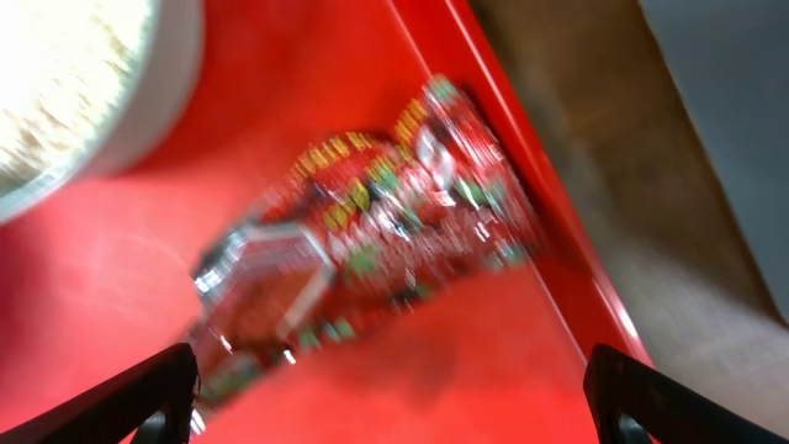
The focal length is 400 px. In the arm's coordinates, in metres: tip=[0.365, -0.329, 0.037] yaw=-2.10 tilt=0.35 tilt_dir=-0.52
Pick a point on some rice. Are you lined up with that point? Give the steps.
Rice: pixel (69, 38)
Spot straight below the gripper: (393, 318)
Offset right in the image: about -0.090 m
Offset up in the image: about 0.082 m
Image right, in the arm's axes = (cos(yaw), sin(yaw)) = (cos(-2.10), sin(-2.10)) = (-0.505, -0.863)
Image up, in the arm's axes = (-sin(yaw), cos(yaw)) = (0.863, -0.505)
Move = offset right * image right + offset up * image up = -0.090 * (-0.505, -0.863) + 0.082 * (0.863, -0.505) = (0.116, 0.036) m
New position = tip + move = (0.365, -0.329) + (0.116, 0.036) = (0.481, -0.293) m
Distance to move = sqrt(0.116^2 + 0.036^2) = 0.121 m
Lined up (within 0.02 m)? 0.121 >= 0.02, so no
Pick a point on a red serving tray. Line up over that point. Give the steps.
Red serving tray: pixel (466, 375)
Spot straight below the gripper: (393, 318)
Offset right in the image: about 0.027 m
Offset up in the image: about -0.024 m
Image right, in the arm's axes = (cos(yaw), sin(yaw)) = (cos(-2.10), sin(-2.10)) = (-0.505, -0.863)
Image up, in the arm's axes = (-sin(yaw), cos(yaw)) = (0.863, -0.505)
Move = offset right * image right + offset up * image up = 0.027 * (-0.505, -0.863) + (-0.024) * (0.863, -0.505) = (-0.034, -0.011) m
New position = tip + move = (0.365, -0.329) + (-0.034, -0.011) = (0.331, -0.340) m
Distance to move = sqrt((-0.034)^2 + (-0.011)^2) = 0.036 m
Lined up before moving (within 0.02 m)? 0.036 >= 0.02, so no
